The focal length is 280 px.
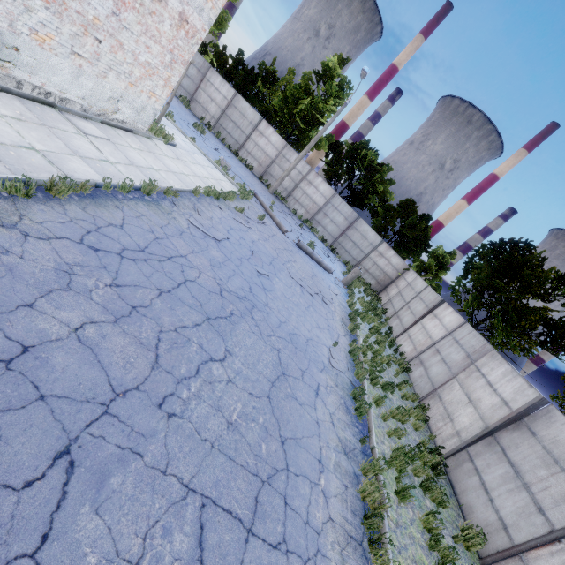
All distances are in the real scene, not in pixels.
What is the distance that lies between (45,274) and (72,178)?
283cm

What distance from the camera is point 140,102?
9.99 m

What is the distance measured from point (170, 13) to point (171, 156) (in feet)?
15.0

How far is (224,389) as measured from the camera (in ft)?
16.1

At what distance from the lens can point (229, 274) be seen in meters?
8.04

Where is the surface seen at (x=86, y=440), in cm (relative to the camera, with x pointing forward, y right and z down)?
(303, -211, 169)

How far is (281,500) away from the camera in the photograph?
419cm

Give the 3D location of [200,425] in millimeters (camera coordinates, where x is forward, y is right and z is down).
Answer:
(4113, -1189, 2076)

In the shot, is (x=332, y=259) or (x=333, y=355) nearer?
(x=333, y=355)

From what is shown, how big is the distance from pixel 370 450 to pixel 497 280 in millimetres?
12668

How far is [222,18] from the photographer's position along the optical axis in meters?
25.1

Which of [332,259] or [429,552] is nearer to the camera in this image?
[429,552]

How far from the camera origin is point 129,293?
491 cm

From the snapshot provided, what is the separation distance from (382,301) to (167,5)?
2183cm

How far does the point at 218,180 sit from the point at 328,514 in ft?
46.0

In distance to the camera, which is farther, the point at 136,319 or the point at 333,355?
the point at 333,355

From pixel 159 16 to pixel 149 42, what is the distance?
0.74 m

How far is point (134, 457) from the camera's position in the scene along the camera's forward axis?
3.23 metres

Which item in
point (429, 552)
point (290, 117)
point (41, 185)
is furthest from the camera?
point (290, 117)

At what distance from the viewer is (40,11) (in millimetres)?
6066

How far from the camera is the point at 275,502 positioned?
4.09 metres

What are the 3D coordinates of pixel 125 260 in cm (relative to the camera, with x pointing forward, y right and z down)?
(542, -301, -42)

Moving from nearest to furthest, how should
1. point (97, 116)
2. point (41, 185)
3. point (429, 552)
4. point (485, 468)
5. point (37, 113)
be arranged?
point (41, 185) → point (429, 552) → point (37, 113) → point (485, 468) → point (97, 116)
